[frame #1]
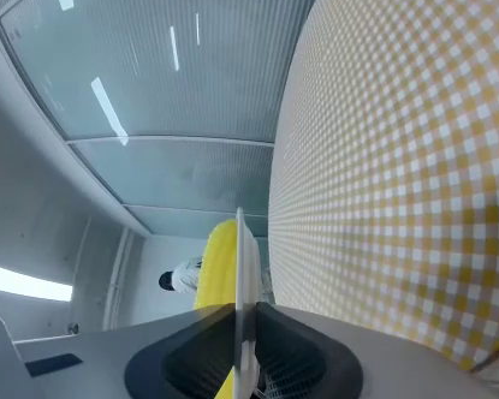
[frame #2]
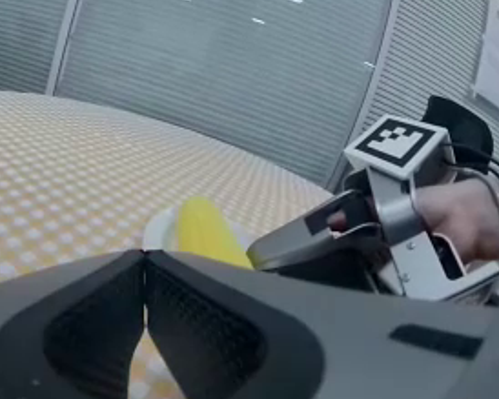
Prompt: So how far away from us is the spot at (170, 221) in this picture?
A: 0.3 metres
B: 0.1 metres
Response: A

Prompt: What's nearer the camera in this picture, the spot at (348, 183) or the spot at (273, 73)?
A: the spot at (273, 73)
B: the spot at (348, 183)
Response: B

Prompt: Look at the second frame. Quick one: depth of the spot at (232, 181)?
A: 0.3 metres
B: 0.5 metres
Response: B

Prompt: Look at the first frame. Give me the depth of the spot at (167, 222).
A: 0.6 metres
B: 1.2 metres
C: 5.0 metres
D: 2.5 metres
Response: D

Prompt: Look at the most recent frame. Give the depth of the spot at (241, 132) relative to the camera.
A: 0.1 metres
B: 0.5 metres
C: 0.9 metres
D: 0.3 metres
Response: C

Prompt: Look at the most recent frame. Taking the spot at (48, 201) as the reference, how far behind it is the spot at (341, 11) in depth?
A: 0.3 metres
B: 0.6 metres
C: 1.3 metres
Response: B

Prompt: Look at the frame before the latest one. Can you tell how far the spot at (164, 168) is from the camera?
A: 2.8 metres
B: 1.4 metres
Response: B

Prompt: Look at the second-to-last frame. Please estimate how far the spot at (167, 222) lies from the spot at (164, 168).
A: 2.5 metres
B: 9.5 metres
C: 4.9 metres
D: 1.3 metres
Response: D

